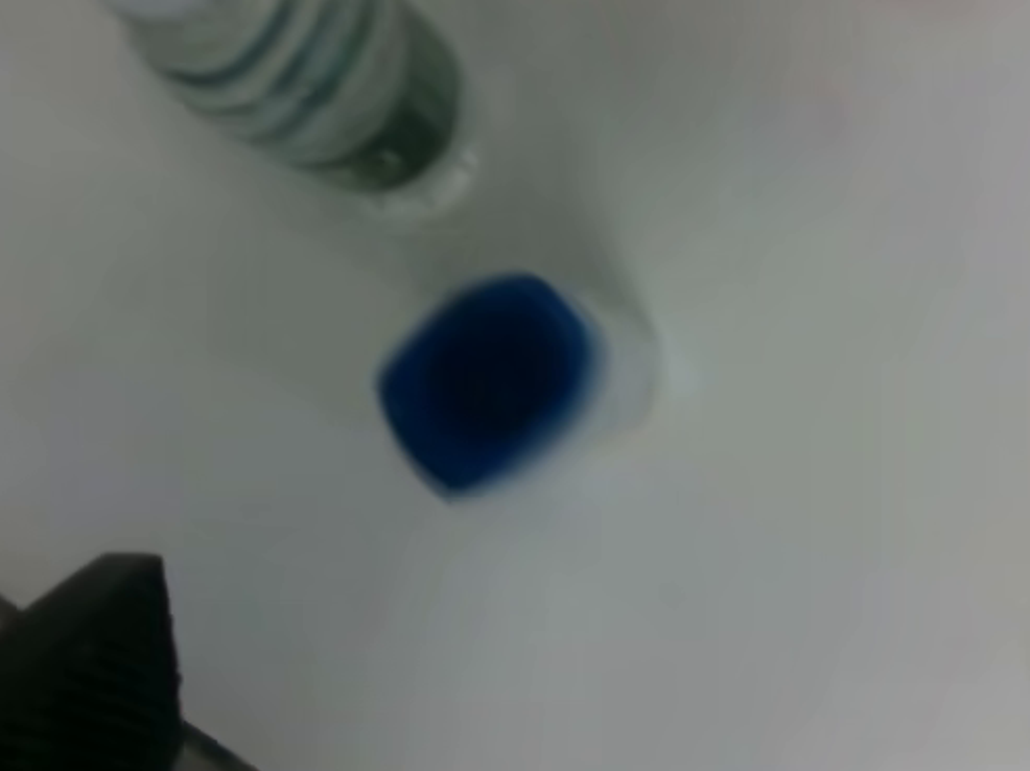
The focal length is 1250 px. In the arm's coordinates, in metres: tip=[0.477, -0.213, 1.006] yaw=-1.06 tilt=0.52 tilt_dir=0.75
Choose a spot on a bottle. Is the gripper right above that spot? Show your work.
Bottle: at (253, 7)
Spot straight below the gripper: (717, 533)
Offset right in the image ≈ -0.093 m
Offset up in the image ≈ 0.120 m
Image right, in the arm's axes = (cos(yaw), sin(yaw)) = (cos(-1.06), sin(-1.06)) = (0.489, -0.872)
Image up, in the arm's axes = (-sin(yaw), cos(yaw)) = (0.872, 0.489)
Move = offset right · image right + offset up · image up = -0.093 · (0.489, -0.872) + 0.120 · (0.872, 0.489) = (0.059, 0.140) m
New position = tip + move = (0.477, -0.213) + (0.059, 0.140) = (0.536, -0.073) m
Length of the move = √(0.059² + 0.140²) = 0.152 m
Lined up (within 0.02 m)? 0.152 ≥ 0.02, so no
